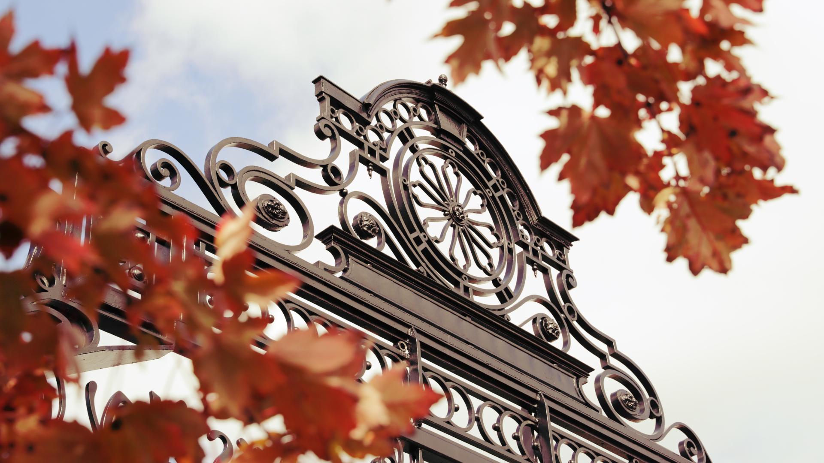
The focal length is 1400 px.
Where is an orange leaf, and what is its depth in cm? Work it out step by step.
Position in the image: (592, 159)
Edge pixels: (577, 106), (609, 213)
Span in the image = √((609 - 577)² + (213 - 106)²) = 112 px
Actual span ≈ 8.4 cm
Distance = focal length × actual span / span in the image = 1400 × 8.4 / 112 = 105.0 cm
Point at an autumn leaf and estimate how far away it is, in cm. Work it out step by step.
Position in the image: (118, 437)
Edge pixels: (14, 445), (207, 430)
Span in the image = √((207 - 14)² + (445 - 430)²) = 194 px
Actual span ≈ 11.7 cm
Distance = focal length × actual span / span in the image = 1400 × 11.7 / 194 = 84.4 cm
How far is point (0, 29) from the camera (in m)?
0.844
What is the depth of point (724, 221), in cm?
112.5
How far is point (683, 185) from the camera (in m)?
1.127
